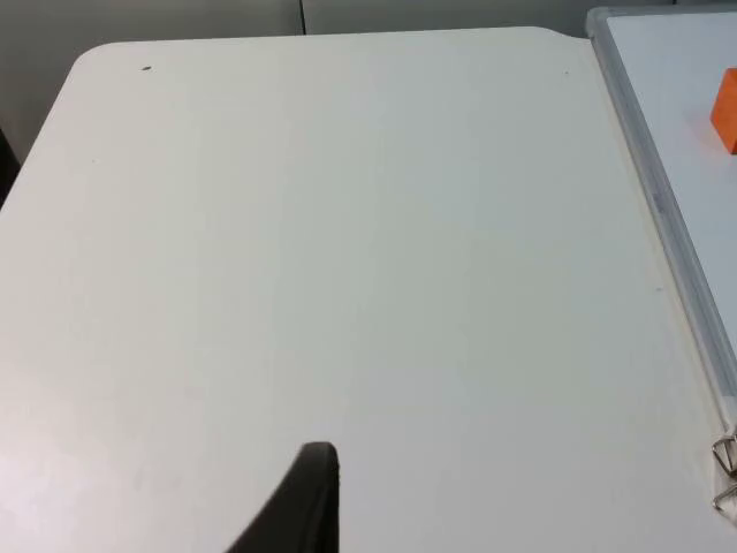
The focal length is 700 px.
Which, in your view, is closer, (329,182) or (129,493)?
(129,493)

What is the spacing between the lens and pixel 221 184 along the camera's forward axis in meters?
0.605

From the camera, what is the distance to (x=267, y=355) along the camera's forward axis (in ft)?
1.585

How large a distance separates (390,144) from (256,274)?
18.6cm

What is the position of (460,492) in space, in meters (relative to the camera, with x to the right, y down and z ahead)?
(0.051, 0.118, 0.412)

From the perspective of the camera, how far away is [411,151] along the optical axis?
623mm

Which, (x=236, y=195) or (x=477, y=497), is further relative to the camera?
(x=236, y=195)

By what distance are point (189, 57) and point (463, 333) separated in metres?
0.453

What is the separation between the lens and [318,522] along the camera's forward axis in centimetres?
8.7

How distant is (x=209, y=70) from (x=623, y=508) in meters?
0.564

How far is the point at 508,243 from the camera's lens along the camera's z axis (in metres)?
0.542

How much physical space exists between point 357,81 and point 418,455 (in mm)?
411

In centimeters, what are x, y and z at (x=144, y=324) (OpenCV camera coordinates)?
(-16.3, 2.5, 50.7)

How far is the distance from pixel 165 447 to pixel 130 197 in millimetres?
248

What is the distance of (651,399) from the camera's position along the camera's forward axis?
1.467 ft

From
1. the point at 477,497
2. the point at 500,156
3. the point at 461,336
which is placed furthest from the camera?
the point at 500,156

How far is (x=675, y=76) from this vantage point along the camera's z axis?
0.663m

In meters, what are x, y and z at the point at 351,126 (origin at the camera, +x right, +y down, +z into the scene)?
(-0.019, -0.150, 0.651)

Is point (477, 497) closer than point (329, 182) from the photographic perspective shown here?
Yes

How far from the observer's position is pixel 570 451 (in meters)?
0.427

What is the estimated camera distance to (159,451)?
0.440 metres

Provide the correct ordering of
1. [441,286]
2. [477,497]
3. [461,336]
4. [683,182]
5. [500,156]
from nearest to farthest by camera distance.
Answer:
[477,497]
[461,336]
[441,286]
[683,182]
[500,156]

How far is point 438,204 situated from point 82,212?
294 mm
